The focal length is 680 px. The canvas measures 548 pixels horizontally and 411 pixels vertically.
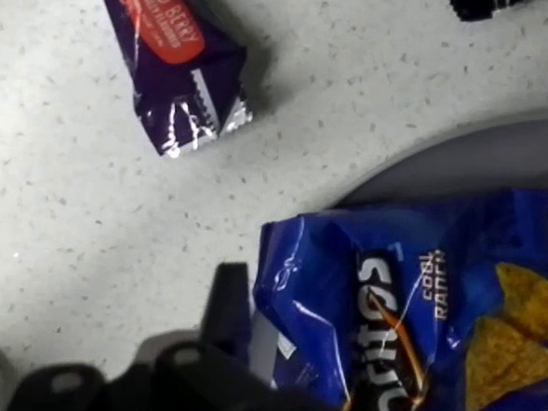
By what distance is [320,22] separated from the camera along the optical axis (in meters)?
0.25

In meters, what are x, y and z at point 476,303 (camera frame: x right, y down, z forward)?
(0.069, 0.033, 0.228)

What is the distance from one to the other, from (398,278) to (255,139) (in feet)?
0.27

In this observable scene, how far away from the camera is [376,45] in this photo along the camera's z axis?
0.25 metres

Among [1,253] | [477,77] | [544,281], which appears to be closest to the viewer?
[544,281]

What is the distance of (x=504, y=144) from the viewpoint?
25.0cm

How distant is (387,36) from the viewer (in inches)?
9.95

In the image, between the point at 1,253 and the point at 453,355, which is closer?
the point at 453,355

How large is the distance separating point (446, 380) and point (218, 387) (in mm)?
153

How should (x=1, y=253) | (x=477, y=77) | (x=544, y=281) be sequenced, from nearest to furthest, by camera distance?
(x=544, y=281) → (x=477, y=77) → (x=1, y=253)

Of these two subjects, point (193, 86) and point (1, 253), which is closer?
point (193, 86)

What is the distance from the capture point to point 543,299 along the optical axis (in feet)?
0.76

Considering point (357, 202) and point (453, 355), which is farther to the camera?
point (357, 202)

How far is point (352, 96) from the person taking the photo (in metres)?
0.26

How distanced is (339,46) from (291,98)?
27 mm

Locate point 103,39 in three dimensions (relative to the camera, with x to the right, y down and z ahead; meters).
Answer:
(-0.065, -0.064, 0.265)

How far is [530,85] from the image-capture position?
0.827 ft

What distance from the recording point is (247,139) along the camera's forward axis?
10.64 inches

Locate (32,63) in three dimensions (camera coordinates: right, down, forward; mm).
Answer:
(-94, -56, 271)

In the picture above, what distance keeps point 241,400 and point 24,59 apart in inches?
8.42

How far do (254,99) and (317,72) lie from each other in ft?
0.09

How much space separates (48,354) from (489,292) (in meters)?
0.20

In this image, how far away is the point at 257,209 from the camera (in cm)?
27.8
